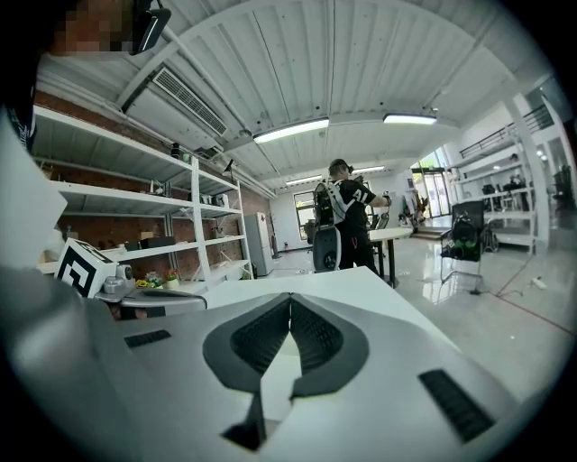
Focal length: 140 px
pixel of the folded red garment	no folded red garment in this image
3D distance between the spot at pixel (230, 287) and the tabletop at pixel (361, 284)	0.61 meters
